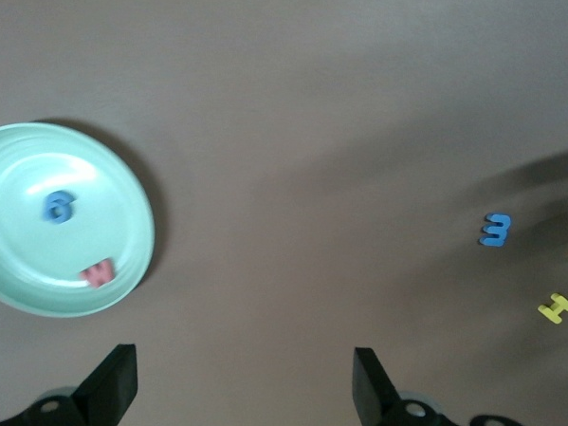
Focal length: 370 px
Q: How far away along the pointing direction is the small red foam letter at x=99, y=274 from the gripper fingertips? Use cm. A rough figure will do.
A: about 23 cm
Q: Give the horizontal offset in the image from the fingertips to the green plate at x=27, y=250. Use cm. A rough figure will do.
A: left by 25 cm
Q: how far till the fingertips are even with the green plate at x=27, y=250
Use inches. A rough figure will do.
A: about 9 in
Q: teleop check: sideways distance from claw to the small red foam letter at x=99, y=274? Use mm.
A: left by 172 mm
